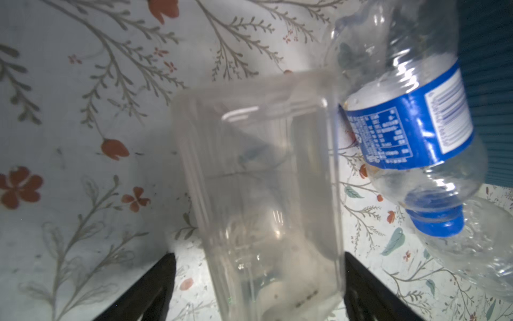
The depth at the bottle seen at (x=469, y=243) is 144 millimeters.
Lining my fingers up with the bottle seen at (x=469, y=243) takes a sideways move of 172 millimeters right.
